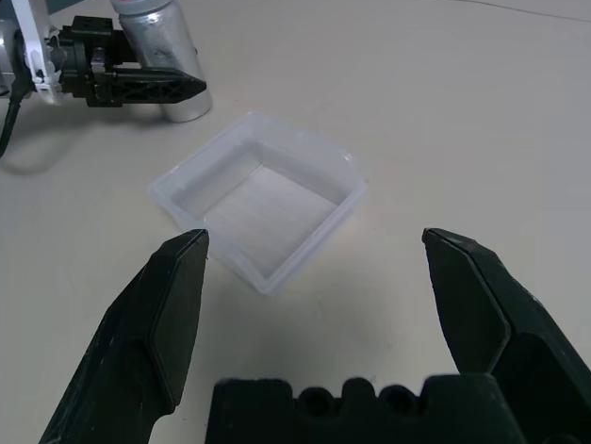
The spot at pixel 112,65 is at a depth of 32.1 cm.
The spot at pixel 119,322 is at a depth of 8.0 cm.
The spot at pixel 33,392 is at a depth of 21.3 cm.
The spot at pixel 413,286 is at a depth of 22.8 cm.
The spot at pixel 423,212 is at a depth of 26.3 cm.
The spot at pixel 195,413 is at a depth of 19.6 cm.
